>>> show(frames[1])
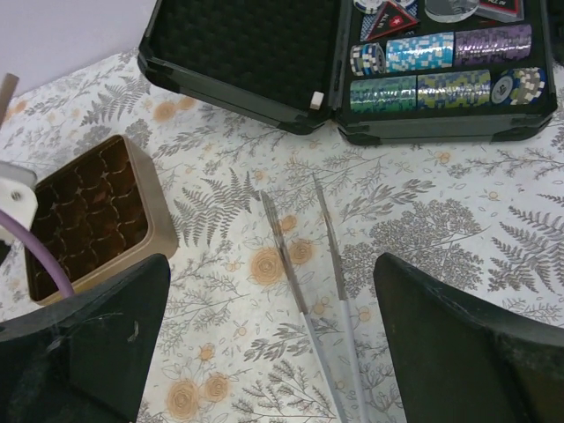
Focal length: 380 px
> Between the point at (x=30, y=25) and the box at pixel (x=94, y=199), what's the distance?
approximately 35.6cm
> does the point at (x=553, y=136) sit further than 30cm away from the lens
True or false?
true
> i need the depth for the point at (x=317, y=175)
approximately 46.6cm
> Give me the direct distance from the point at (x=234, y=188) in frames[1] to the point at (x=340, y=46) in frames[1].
approximately 21.5cm
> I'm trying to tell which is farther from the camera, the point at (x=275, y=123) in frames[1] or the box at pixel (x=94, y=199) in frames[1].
the box at pixel (x=94, y=199) in frames[1]
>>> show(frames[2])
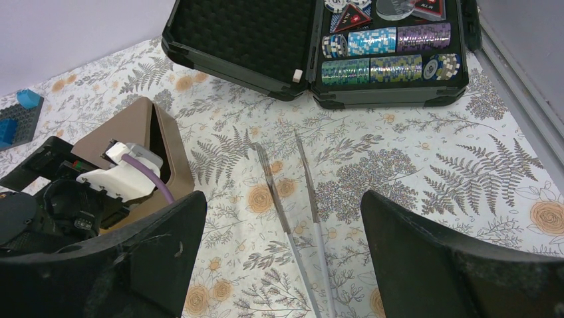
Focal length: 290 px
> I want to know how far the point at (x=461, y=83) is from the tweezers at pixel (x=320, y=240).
approximately 27.9cm
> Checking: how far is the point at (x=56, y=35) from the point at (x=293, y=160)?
approximately 63.8cm
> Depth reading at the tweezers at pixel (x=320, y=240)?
approximately 39.2cm
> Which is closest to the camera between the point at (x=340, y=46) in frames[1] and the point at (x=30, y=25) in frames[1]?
the point at (x=340, y=46) in frames[1]
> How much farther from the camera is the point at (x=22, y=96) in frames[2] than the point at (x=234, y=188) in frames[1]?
17.8cm
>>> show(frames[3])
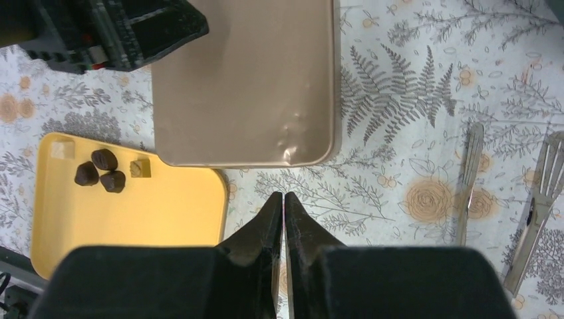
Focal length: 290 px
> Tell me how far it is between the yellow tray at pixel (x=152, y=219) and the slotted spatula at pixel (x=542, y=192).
approximately 42.5cm
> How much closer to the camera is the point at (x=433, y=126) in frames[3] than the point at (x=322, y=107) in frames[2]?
17.7cm
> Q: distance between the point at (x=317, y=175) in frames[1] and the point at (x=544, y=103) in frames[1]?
approximately 23.6cm
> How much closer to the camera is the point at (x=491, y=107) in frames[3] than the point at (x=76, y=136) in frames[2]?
36.1cm
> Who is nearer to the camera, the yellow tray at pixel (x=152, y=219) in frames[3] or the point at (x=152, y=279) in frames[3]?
the point at (x=152, y=279) in frames[3]
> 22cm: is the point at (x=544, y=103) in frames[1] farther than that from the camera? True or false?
true
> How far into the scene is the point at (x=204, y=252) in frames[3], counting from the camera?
approximately 3.4cm
